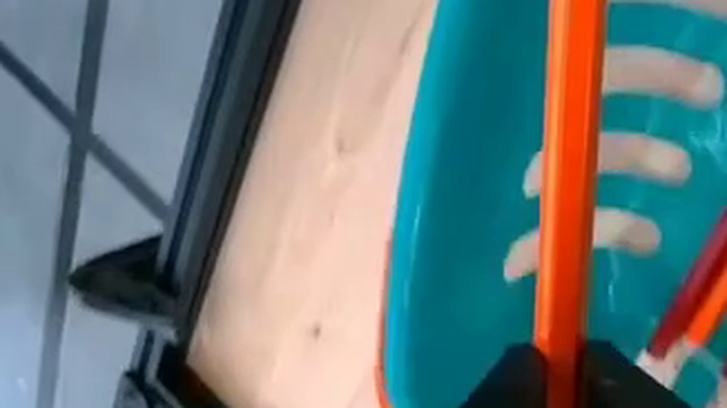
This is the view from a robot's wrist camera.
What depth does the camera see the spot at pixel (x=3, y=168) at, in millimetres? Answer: Around 2450 millimetres.
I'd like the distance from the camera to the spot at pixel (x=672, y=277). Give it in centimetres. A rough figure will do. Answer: Roughly 22 centimetres.
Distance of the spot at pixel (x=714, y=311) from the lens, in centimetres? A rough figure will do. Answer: Its depth is about 21 centimetres.
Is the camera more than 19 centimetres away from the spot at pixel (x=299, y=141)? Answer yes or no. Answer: Yes.
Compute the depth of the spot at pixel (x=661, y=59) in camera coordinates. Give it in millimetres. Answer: Roughly 197 millimetres from the viewpoint.
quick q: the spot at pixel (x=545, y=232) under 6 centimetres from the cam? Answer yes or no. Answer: No.
